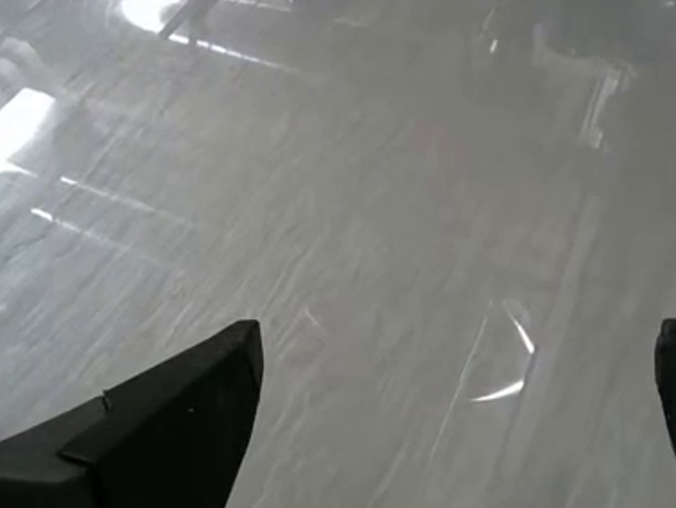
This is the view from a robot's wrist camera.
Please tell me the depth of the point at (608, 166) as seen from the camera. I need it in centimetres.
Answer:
~28.6 centimetres
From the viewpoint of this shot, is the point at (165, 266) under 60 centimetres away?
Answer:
Yes
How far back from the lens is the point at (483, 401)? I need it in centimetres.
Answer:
~23.5 centimetres
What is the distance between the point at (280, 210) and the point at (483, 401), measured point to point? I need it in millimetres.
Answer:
~139 millimetres
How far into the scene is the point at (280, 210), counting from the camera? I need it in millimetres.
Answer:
~304 millimetres
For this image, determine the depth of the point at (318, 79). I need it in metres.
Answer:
~0.352 metres
